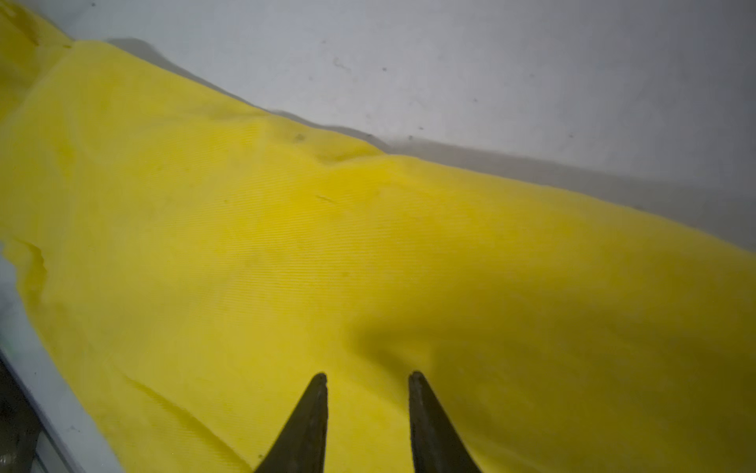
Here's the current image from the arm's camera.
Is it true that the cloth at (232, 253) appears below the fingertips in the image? No.
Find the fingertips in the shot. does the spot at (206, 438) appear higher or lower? In the shot, the spot at (206, 438) appears lower than the fingertips.
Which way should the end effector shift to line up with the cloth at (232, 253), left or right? Looks like left.
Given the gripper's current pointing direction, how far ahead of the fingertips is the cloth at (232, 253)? About 0.063 meters, forward only.
